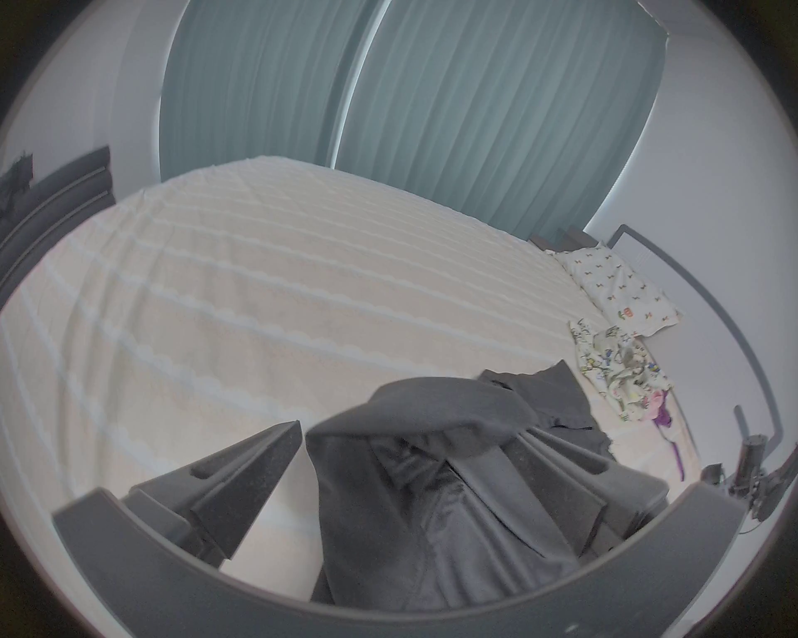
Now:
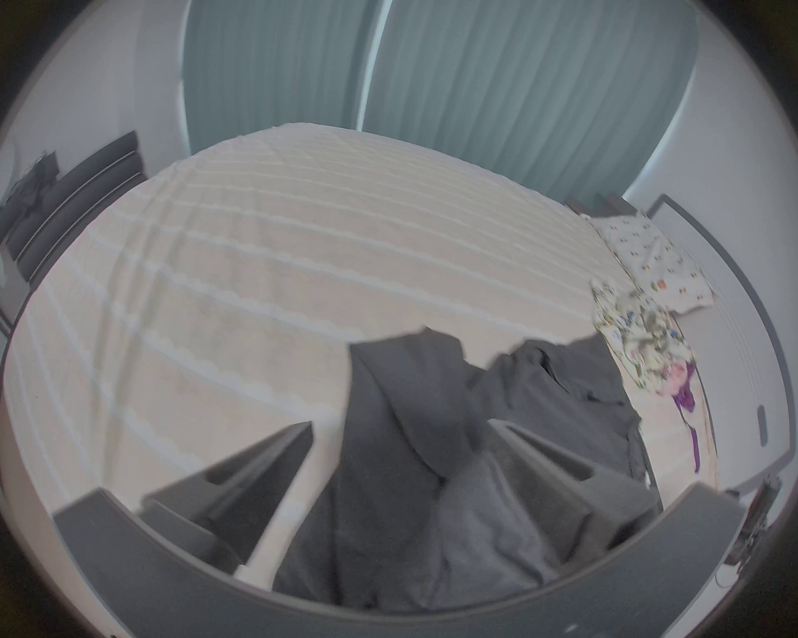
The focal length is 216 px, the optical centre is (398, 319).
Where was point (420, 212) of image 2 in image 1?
[409, 268]
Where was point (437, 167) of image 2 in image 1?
[415, 211]
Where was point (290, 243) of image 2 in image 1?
[276, 313]
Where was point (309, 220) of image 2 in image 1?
[294, 280]
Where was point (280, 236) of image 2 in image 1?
[263, 302]
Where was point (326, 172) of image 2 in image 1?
[306, 218]
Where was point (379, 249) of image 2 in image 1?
[377, 317]
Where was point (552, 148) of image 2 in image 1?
[518, 187]
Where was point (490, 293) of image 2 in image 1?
[490, 358]
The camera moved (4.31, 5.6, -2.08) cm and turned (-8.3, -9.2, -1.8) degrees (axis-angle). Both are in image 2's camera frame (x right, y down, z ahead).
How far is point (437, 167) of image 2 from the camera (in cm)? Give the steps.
In image 1: (415, 211)
Lens distortion: too large to triangulate
Depth by eye ≈ 63.3 cm
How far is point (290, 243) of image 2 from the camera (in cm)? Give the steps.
In image 1: (276, 313)
Lens distortion: too large to triangulate
Depth by eye ≈ 25.8 cm
